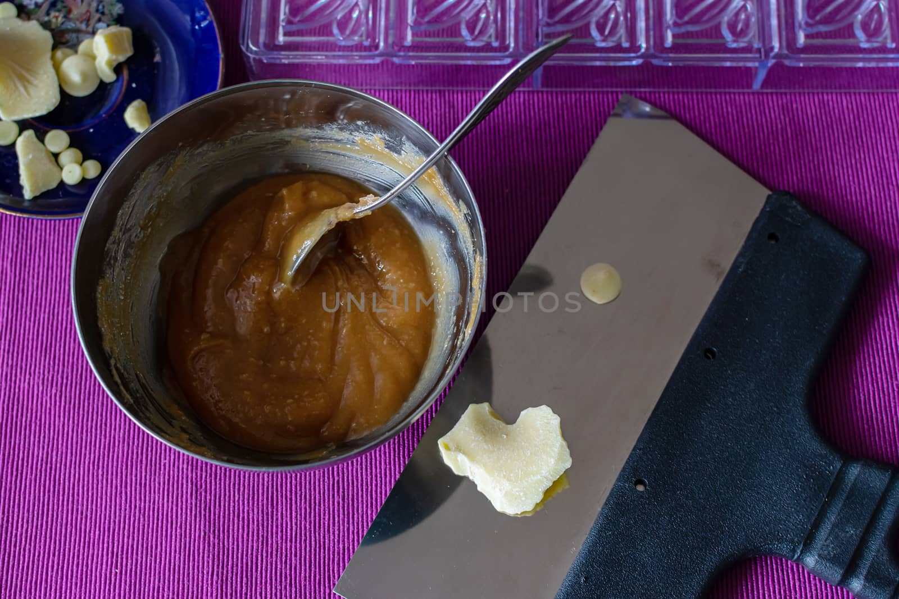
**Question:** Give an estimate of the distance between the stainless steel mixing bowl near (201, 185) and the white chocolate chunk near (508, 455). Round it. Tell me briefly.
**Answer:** Roughly 16 centimeters in a straight line.

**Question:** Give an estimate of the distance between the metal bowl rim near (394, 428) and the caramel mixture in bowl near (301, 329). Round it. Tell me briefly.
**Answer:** Roughly 7 centimeters in a straight line.

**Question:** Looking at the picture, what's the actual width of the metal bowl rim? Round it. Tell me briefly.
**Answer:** Probably around 15 centimeters.

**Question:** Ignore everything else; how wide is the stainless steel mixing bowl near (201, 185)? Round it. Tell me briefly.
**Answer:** Looks like 16 centimeters.

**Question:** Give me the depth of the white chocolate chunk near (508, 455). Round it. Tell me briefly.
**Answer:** Roughly 41 centimeters.

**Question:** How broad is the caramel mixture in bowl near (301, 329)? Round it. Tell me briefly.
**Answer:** Around 11 centimeters across.

